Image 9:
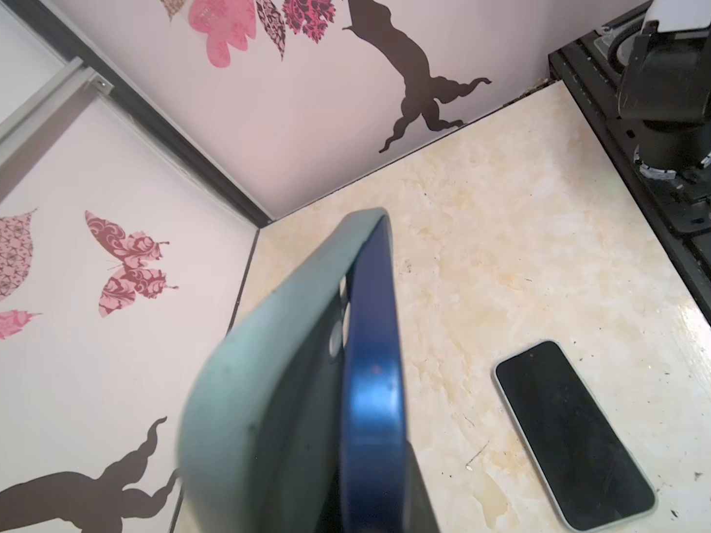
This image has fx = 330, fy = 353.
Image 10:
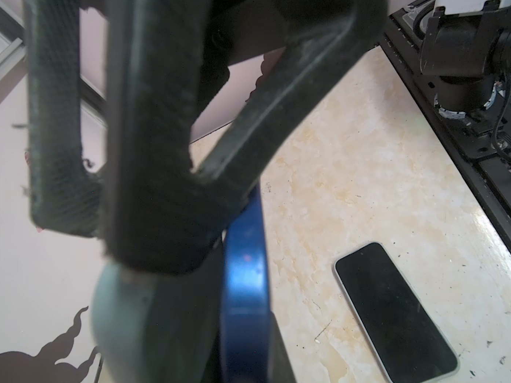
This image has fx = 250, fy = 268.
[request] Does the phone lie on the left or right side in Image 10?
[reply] Right
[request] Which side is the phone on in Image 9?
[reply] Right
